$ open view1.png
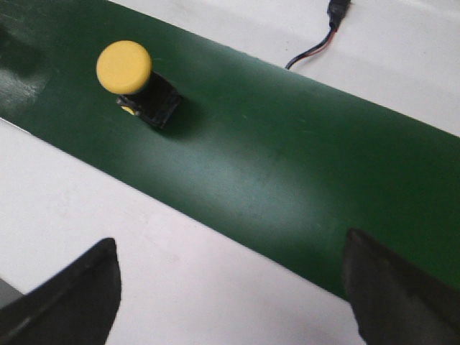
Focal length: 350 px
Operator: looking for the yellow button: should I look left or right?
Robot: Left
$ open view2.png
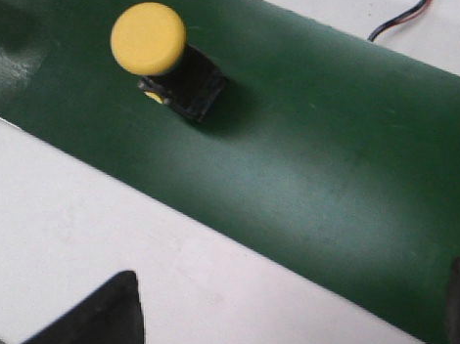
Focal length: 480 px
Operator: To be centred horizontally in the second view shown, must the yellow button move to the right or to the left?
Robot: Right
